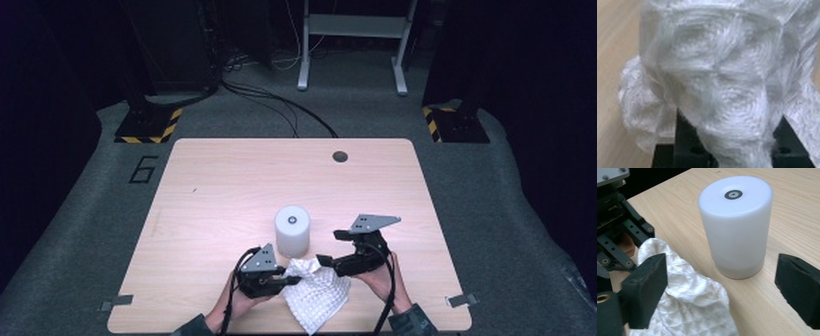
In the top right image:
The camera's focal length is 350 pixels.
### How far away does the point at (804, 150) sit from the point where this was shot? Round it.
8 cm.

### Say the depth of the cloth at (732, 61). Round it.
8 cm.

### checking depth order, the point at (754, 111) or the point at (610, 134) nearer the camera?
The point at (754, 111).

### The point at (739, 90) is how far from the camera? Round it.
8 cm.

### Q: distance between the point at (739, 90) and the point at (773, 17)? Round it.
2 cm.

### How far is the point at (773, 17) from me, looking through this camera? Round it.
8 cm.

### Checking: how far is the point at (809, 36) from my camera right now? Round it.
9 cm.

